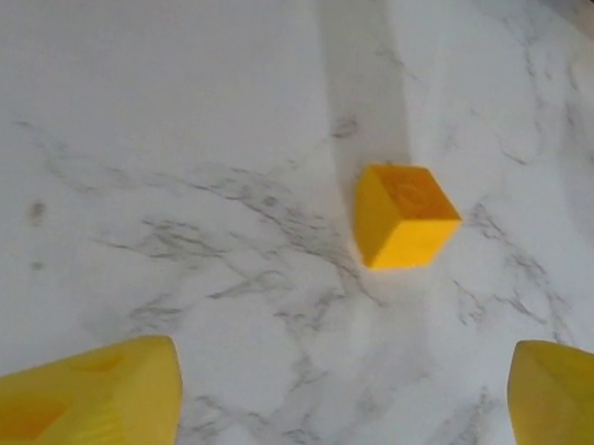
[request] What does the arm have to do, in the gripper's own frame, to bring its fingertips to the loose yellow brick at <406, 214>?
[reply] Move the gripper 22 millimeters to the right, 37 millimeters down and 110 millimeters forward.
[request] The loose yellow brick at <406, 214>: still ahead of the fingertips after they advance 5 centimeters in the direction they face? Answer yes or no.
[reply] Yes
